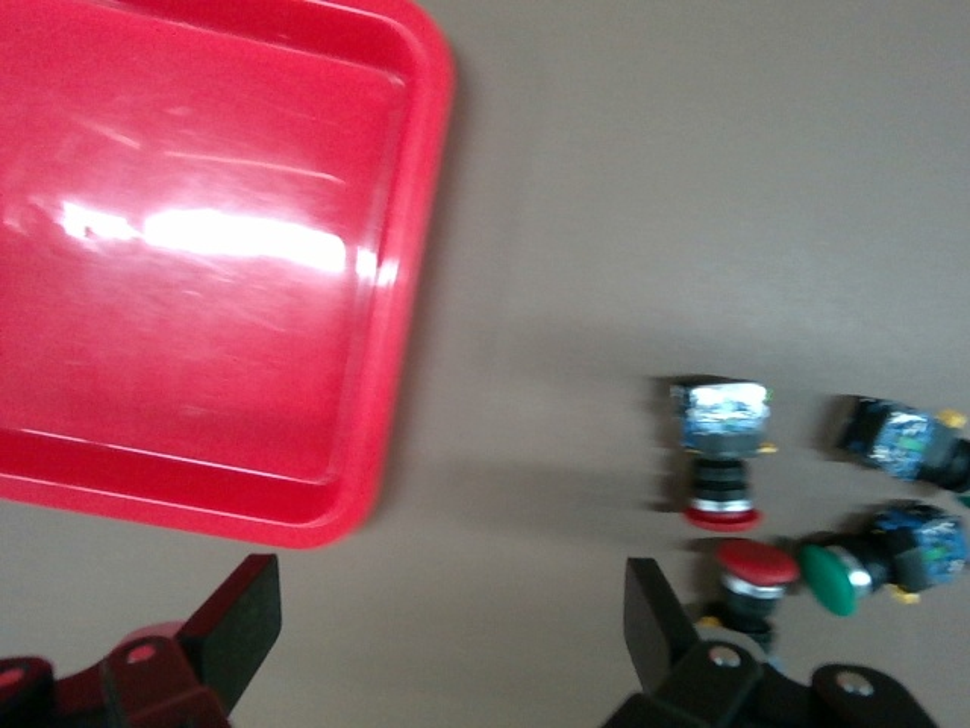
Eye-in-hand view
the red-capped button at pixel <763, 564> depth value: 30.6 centimeters
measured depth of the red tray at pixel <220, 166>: 29.1 centimeters
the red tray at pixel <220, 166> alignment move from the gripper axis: Left 12.4 centimeters and up 15.2 centimeters
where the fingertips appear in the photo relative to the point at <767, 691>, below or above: Above
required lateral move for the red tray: Left
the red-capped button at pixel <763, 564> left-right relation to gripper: Right
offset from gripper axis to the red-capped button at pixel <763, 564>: Right 15.3 centimeters and down 5.2 centimeters
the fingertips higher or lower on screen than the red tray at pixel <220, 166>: Lower
